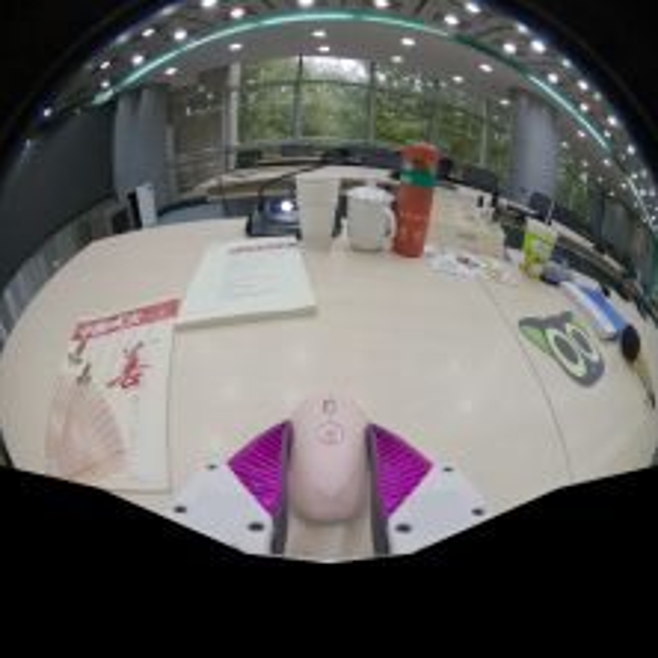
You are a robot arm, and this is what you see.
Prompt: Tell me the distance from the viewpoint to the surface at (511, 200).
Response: Approximately 2.982 metres.

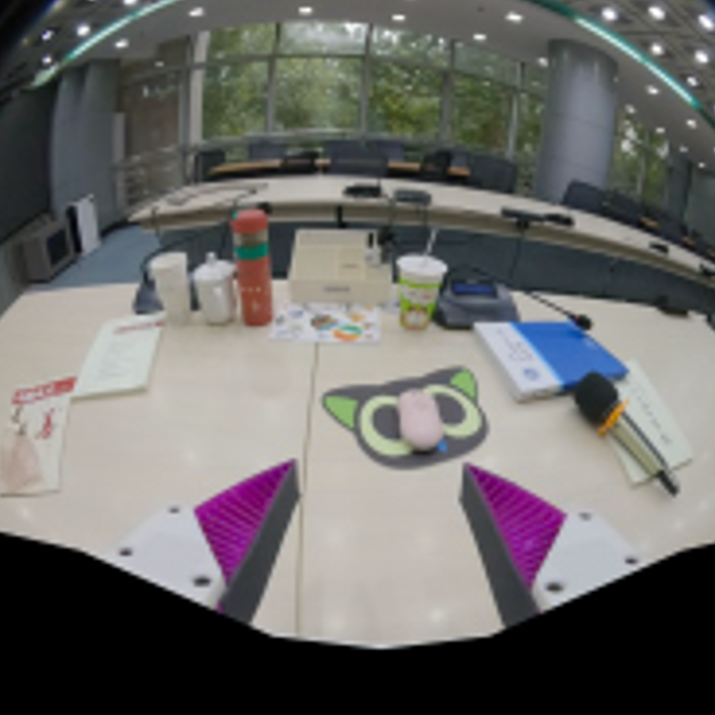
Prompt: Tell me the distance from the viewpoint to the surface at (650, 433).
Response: Approximately 0.421 metres.

